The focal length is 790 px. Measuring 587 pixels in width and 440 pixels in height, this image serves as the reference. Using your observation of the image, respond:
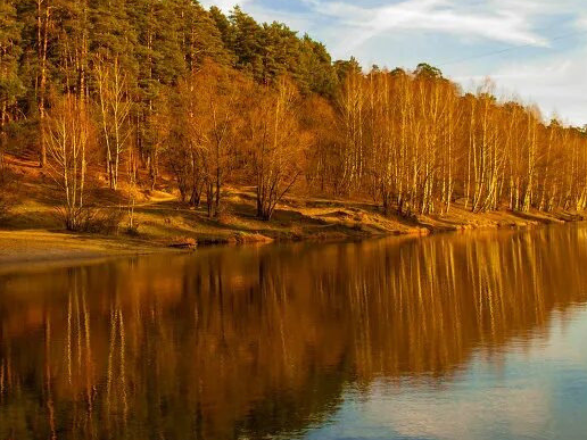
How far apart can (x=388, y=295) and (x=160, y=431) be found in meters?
20.4

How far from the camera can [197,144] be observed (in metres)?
66.8

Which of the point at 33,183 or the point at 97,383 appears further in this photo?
the point at 33,183

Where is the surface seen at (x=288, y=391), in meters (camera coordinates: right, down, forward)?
(-0.17, 3.63, 17.34)

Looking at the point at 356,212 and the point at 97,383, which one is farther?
the point at 356,212

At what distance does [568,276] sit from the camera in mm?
41841

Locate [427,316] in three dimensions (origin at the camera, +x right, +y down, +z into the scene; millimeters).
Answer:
(4390, 3226, 28246)

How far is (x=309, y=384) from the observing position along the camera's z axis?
18.0 metres

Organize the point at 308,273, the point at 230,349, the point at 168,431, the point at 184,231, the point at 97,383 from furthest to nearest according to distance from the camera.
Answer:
the point at 184,231, the point at 308,273, the point at 230,349, the point at 97,383, the point at 168,431

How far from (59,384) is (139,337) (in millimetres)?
6119

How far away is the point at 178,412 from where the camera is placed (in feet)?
50.2

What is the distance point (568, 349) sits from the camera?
22625 millimetres

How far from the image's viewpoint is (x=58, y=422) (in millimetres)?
14248

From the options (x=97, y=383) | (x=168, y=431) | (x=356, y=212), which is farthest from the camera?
(x=356, y=212)

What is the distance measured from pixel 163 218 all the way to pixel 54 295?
32327 millimetres

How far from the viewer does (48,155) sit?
2650 inches

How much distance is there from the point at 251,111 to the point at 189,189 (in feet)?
33.1

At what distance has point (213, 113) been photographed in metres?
67.7

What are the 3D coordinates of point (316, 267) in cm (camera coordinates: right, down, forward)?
(115, 260, 4507)

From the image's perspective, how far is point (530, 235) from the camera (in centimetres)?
7998

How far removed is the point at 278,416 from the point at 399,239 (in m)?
58.8

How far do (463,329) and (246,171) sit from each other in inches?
1967

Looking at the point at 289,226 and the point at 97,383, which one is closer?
the point at 97,383
